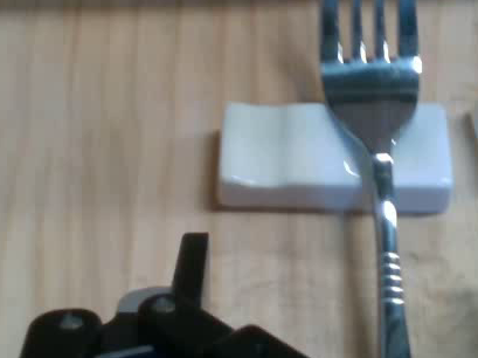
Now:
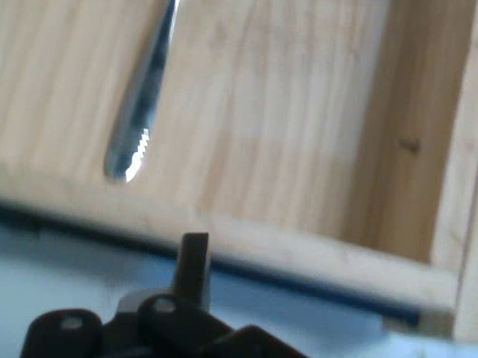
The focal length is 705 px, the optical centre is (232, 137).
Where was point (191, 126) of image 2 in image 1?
out of view
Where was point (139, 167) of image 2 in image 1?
out of view
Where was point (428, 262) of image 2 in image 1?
out of view
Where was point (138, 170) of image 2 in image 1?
out of view
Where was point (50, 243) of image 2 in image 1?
out of view
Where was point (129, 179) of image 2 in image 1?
out of view
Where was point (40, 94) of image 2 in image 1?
out of view
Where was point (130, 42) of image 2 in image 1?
out of view
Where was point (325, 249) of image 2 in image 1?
out of view
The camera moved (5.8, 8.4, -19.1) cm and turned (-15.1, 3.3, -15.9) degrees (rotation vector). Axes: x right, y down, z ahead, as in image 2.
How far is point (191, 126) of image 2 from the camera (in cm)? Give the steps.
Same point in image 1: out of view, so can't triangulate
Depth ≈ 39.7 cm
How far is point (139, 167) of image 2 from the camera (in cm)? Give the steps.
Same point in image 1: out of view, so can't triangulate
Depth ≈ 38.8 cm
